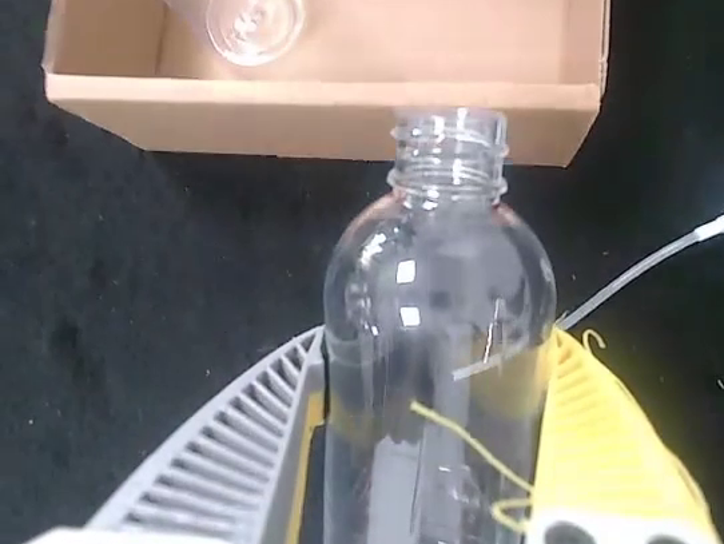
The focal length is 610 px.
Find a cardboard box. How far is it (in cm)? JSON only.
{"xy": [497, 27], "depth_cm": 22.3}
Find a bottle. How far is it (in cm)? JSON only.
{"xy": [441, 284], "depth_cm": 10.2}
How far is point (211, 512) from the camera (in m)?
0.082
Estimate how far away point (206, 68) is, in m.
0.238
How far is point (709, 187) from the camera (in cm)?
20.5
